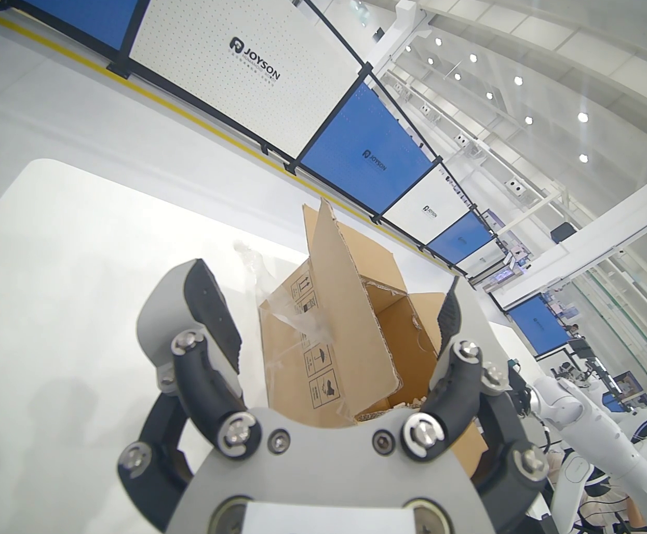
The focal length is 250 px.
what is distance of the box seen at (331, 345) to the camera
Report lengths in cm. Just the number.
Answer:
29.5
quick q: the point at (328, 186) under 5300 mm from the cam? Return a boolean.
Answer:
true
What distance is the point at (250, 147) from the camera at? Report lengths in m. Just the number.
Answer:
2.267
